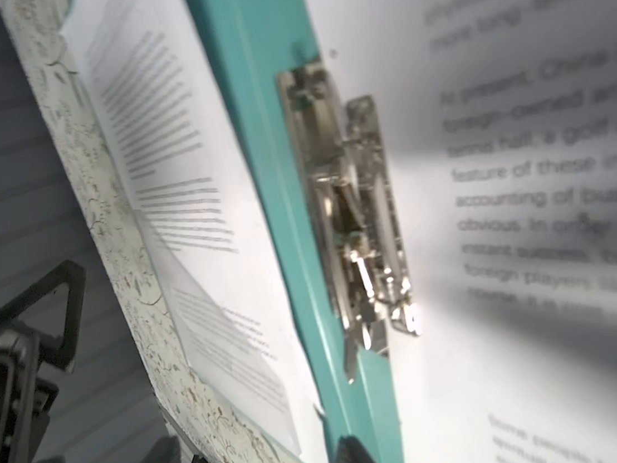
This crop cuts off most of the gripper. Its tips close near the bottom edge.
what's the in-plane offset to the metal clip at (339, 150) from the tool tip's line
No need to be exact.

3 cm to the right, 6 cm up

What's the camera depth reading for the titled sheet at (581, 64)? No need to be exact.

~7 cm

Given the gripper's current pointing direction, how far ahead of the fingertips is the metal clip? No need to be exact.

~5 cm

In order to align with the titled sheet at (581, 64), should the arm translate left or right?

Right

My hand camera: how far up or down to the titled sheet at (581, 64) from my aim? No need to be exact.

8 cm up

